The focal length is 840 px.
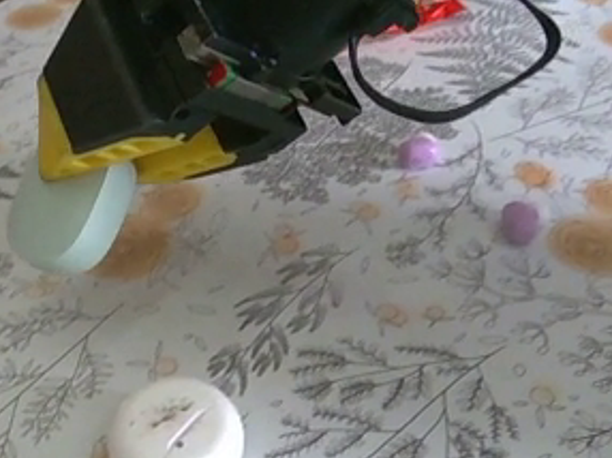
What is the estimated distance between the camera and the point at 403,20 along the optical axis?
10.47 inches

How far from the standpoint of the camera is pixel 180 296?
0.38m

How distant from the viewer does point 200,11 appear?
0.794 feet

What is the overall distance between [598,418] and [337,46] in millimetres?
177

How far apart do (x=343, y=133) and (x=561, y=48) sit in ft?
0.57

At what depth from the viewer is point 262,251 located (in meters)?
0.40

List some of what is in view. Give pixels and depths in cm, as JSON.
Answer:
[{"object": "round white pebble-shaped case", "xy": [176, 441], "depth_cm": 29.7}, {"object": "flower-printed tabletop", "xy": [390, 367], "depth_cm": 35.4}]

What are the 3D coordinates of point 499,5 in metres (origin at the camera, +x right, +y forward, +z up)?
(0.134, 0.598, 0.158)

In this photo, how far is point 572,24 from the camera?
1.890 ft

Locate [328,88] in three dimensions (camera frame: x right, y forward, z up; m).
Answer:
(0.008, 0.302, 0.051)

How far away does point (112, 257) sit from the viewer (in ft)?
1.30

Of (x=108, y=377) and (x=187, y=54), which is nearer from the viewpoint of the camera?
(x=187, y=54)

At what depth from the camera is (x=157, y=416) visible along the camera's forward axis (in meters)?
0.30

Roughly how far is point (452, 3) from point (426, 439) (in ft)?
1.13

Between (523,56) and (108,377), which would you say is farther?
(523,56)

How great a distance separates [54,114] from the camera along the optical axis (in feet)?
0.93

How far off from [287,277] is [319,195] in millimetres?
62

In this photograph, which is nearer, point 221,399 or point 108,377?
point 221,399
